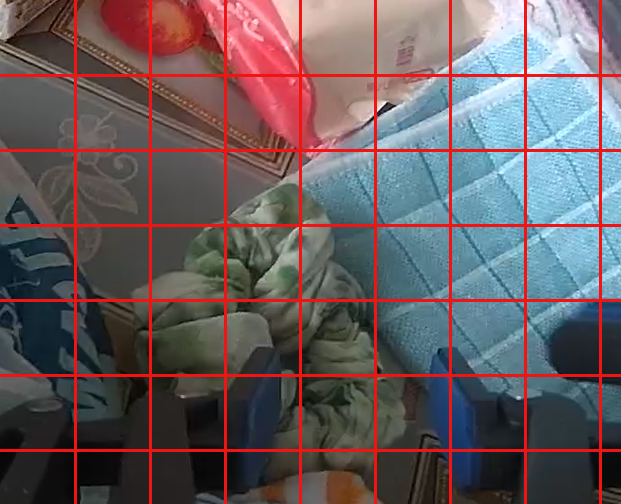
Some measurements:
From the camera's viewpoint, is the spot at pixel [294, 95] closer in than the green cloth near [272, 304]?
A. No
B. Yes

A. No

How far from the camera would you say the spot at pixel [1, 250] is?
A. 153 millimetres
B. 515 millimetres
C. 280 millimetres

A. 153 millimetres

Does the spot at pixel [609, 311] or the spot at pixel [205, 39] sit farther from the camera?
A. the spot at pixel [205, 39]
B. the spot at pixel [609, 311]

A. the spot at pixel [205, 39]

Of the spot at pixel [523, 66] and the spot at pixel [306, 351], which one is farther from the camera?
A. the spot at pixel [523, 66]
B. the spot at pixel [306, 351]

A. the spot at pixel [523, 66]

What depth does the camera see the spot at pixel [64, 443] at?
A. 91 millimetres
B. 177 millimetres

A. 91 millimetres

